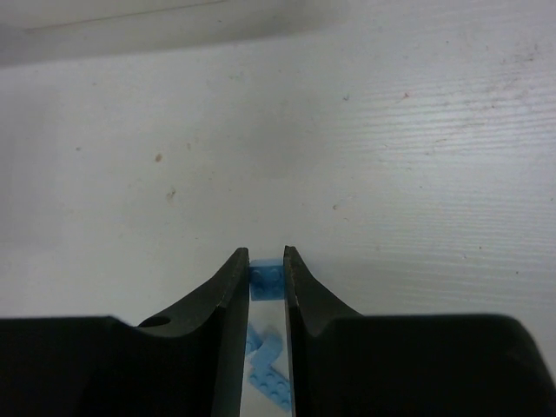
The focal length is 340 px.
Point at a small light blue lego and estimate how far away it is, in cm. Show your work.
Location: (265, 271)
Edges: (266, 260), (266, 300)
Size in the image = 300 - 260 = 40 px
Physical size ≈ 1.7 cm
Distance = focal length · physical size / size in the image = 340 · 1.7 / 40 = 14.4 cm
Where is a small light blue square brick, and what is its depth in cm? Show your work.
Location: (269, 351)
Edges: (257, 368), (279, 337)
Size in the image = √((279 - 257)² + (368 - 337)²) = 38 px
Physical size ≈ 2.3 cm
Distance = focal length · physical size / size in the image = 340 · 2.3 / 38 = 20.6 cm
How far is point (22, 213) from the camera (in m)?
0.268
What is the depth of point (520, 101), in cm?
17.4
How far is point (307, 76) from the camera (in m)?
0.204
